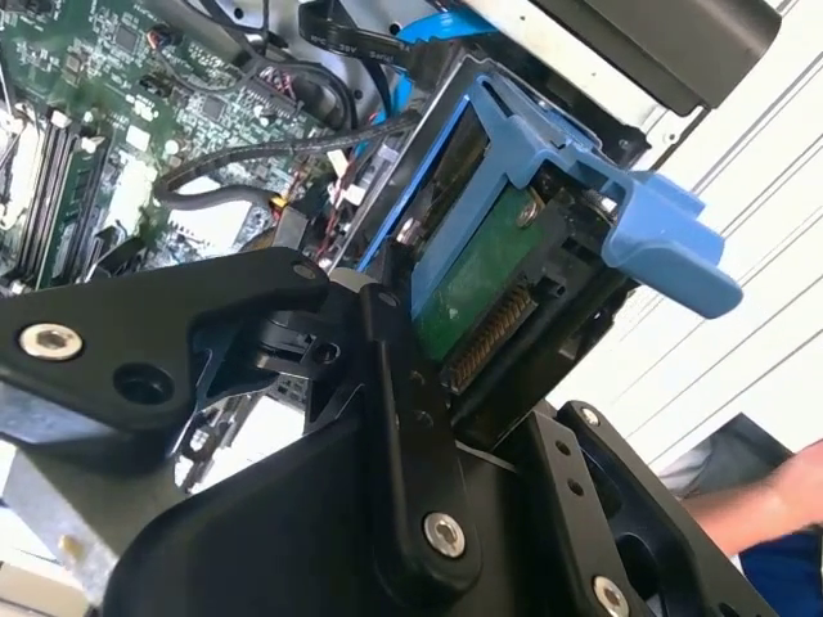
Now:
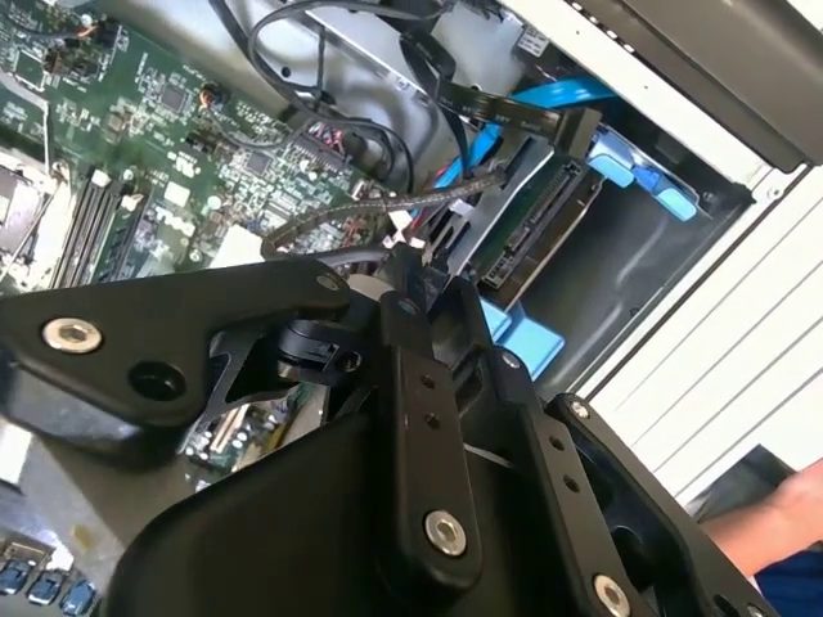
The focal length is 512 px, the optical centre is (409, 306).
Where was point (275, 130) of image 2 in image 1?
[228, 74]
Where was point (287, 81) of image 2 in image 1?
[237, 23]
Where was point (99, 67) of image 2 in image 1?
[53, 5]
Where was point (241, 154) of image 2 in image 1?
[196, 99]
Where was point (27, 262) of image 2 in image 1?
[4, 202]
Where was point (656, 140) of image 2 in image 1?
[546, 81]
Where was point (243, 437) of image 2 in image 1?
hidden
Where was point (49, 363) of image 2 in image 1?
on the gripper
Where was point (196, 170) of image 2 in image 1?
[154, 114]
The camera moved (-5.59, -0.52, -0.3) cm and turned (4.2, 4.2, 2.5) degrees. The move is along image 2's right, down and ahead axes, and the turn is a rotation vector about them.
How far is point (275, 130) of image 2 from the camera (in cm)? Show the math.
Match in image 1: (228, 74)
Lens distortion: small
Without the rotation = (228, 74) rotated by (-4.2, -4.2, -2.5) degrees = (181, 121)
Shift in x = 181 − 275 = -94 px
Pixels from centre = 181 − 409 = -228 px
Depth = (focal length × move right − pixels from centre × move ahead) ÷ shift = (512 × (-5.59) − (-228) × (-0.3)) ÷ (-94) = (-2862.08 − 68.4) ÷ (-94) = -2930.48 ÷ (-94) = 31.2 cm
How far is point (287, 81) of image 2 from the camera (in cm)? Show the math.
Match in image 1: (237, 23)
Lens distortion: small
Without the rotation = (237, 23) rotated by (-4.2, -4.2, -2.5) degrees = (190, 71)
Shift in x = 190 − 287 = -97 px
Pixels from centre = 190 − 409 = -219 px
Depth = (focal length × move right − pixels from centre × move ahead) ÷ shift = (512 × (-5.59) − (-219) × (-0.3)) ÷ (-97) = (-2862.08 − 65.7) ÷ (-97) = -2927.78 ÷ (-97) = 30.2 cm
